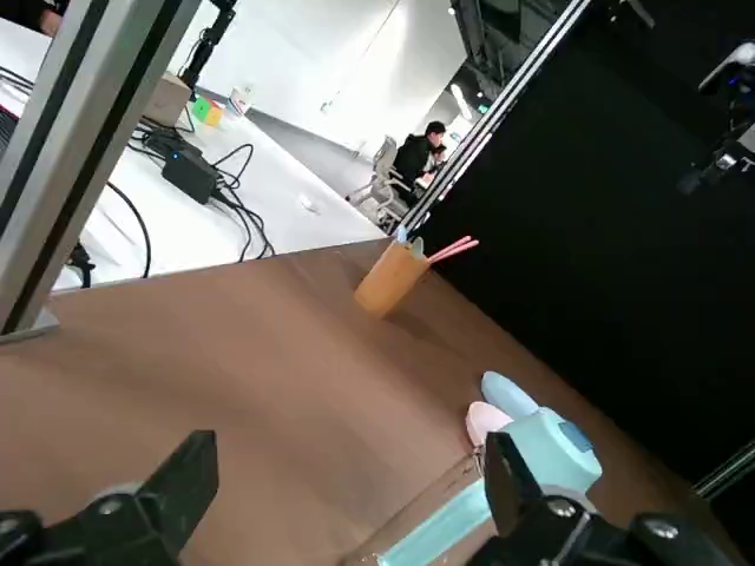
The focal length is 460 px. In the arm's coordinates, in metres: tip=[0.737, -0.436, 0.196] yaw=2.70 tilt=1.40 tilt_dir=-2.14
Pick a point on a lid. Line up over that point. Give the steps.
Lid: at (551, 442)
Going straight down, the gripper lands: below the picture
Error right in the picture ≈ 0.137 m
Error up in the picture ≈ 0.101 m
Picture right, in the arm's axes = (cos(yaw), sin(yaw)) = (cos(2.70), sin(2.70)) = (-0.904, 0.427)
Picture up, in the arm's axes = (-sin(yaw), cos(yaw)) = (-0.427, -0.904)
Move = error right × picture right + error up × picture up = 0.137 × (-0.904, 0.427) + 0.101 × (-0.427, -0.904) = (-0.167, -0.033) m
Target = tip + move = (0.737, -0.436) + (-0.167, -0.033) = (0.570, -0.469) m
Distance to move = √((-0.167)² + (-0.033)²) = 0.170 m
Lined up before the move (within 0.02 m)? 0.170 ≥ 0.02, so no
